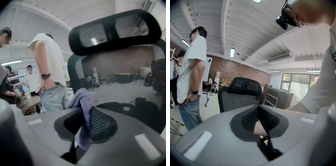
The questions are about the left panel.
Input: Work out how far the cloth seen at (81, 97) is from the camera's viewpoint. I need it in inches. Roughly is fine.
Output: ~4 inches
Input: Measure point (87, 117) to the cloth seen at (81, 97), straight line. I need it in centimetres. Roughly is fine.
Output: ~5 centimetres
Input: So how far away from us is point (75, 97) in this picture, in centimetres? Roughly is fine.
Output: ~10 centimetres
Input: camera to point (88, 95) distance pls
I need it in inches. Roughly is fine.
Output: ~4 inches
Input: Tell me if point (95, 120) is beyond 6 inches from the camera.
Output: nope
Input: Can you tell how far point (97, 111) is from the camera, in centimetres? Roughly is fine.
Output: ~8 centimetres
